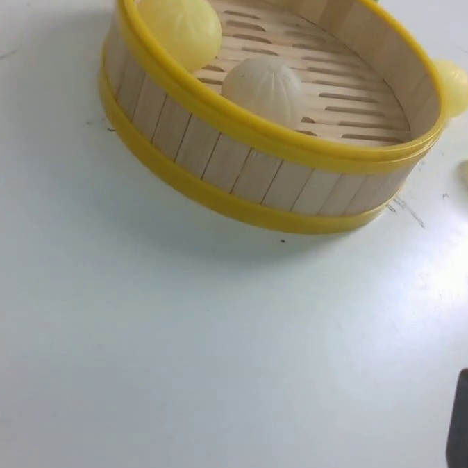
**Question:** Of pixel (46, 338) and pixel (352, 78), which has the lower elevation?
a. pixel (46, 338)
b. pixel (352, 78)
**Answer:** a. pixel (46, 338)

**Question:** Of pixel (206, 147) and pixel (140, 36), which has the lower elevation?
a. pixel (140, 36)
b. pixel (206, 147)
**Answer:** b. pixel (206, 147)

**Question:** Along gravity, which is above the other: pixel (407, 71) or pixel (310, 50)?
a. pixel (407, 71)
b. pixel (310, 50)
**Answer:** a. pixel (407, 71)

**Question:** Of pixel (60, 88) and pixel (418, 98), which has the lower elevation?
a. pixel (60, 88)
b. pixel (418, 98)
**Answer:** a. pixel (60, 88)

